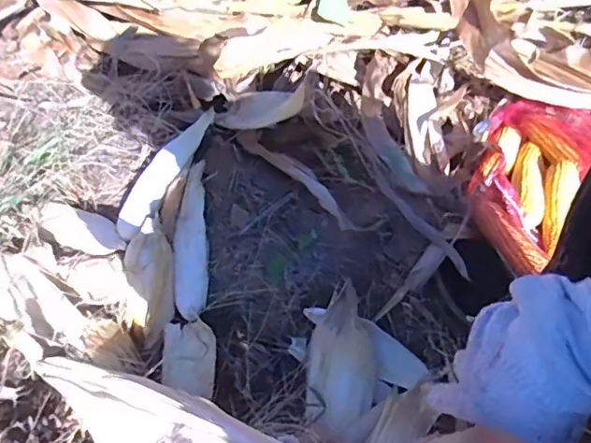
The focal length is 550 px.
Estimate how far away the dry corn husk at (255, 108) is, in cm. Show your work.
Edge pixels: (215, 119), (305, 99)
Physical size: about 17.0 cm
Size in the image = sqrt((305 - 215)^2 + (119 - 99)^2) = 92 px
Distance from the camera = focal length * physical size / size in the image = 550 * 17.0 / 92 = 101.6 cm
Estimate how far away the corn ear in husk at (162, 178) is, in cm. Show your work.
Edge pixels: (211, 107), (124, 240)
Physical size: about 26.2 cm
Size in the image = sqrt((211 - 124)^2 + (240 - 107)^2) = 159 px
Distance from the camera = focal length * physical size / size in the image = 550 * 26.2 / 159 = 90.6 cm
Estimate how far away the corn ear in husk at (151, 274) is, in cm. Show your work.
Edge pixels: (156, 217), (146, 348)
Physical size: about 20.0 cm
Size in the image = sqrt((156 - 146)^2 + (348 - 217)^2) = 131 px
Distance from the camera = focal length * physical size / size in the image = 550 * 20.0 / 131 = 84.0 cm
